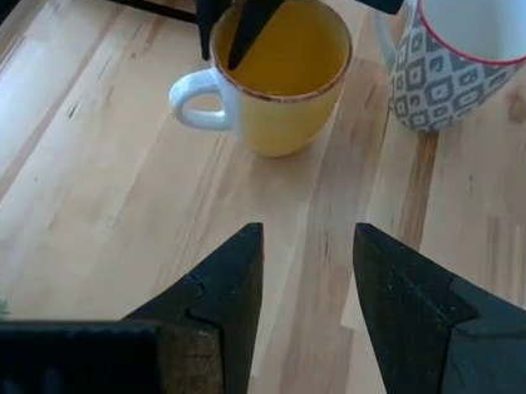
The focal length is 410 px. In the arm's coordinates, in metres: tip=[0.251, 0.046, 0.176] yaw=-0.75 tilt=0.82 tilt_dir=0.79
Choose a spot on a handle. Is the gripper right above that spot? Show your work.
Handle: pixel (197, 84)
Spot straight below the gripper: (287, 323)
Error right in the picture ≈ -0.057 m
Error up in the picture ≈ 0.130 m
Picture right, in the arm's axes = (cos(yaw), sin(yaw)) = (cos(-0.75), sin(-0.75)) = (0.732, -0.682)
Picture up, in the arm's axes = (-sin(yaw), cos(yaw)) = (0.682, 0.732)
Move = error right * picture right + error up * picture up = -0.057 * (0.732, -0.682) + 0.130 * (0.682, 0.732) = (0.047, 0.134) m
Goal = tip + move = (0.251, 0.046) + (0.047, 0.134) = (0.298, 0.180) m
Length of the move = sqrt(0.047^2 + 0.134^2) = 0.142 m
Lined up (within 0.02 m)? 0.142 >= 0.02, so no
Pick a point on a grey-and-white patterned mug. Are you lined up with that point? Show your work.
Grey-and-white patterned mug: pixel (477, 28)
Spot straight below the gripper: (287, 323)
Error right in the picture ≈ 0.141 m
Error up in the picture ≈ 0.195 m
Picture right, in the arm's axes = (cos(yaw), sin(yaw)) = (cos(-0.75), sin(-0.75)) = (0.732, -0.682)
Picture up, in the arm's axes = (-sin(yaw), cos(yaw)) = (0.682, 0.732)
Move = error right * picture right + error up * picture up = 0.141 * (0.732, -0.682) + 0.195 * (0.682, 0.732) = (0.236, 0.047) m
Goal = tip + move = (0.251, 0.046) + (0.236, 0.047) = (0.487, 0.093) m
Length of the move = sqrt(0.236^2 + 0.047^2) = 0.241 m
Lined up (within 0.02 m)? 0.241 >= 0.02, so no
